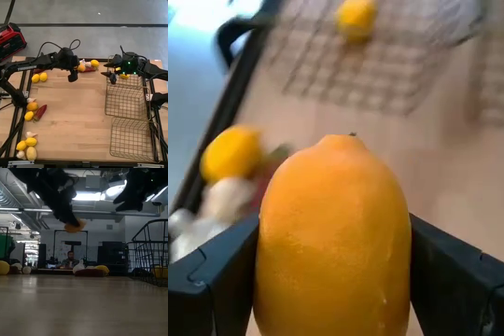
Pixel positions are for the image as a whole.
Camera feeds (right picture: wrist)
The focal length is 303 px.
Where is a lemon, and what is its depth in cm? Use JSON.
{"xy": [330, 232], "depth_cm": 7.5}
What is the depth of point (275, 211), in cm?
8.2
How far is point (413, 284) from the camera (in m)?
0.093
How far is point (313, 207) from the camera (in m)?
0.079
